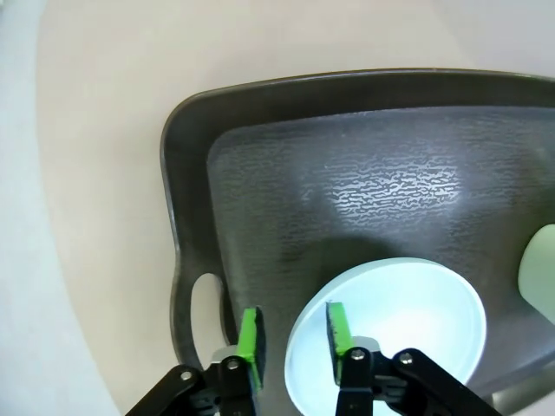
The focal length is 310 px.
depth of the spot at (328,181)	18.1 centimetres
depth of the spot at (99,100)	16.9 centimetres
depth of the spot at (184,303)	17.3 centimetres
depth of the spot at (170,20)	16.5 centimetres
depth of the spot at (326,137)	17.7 centimetres
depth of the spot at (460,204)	18.8 centimetres
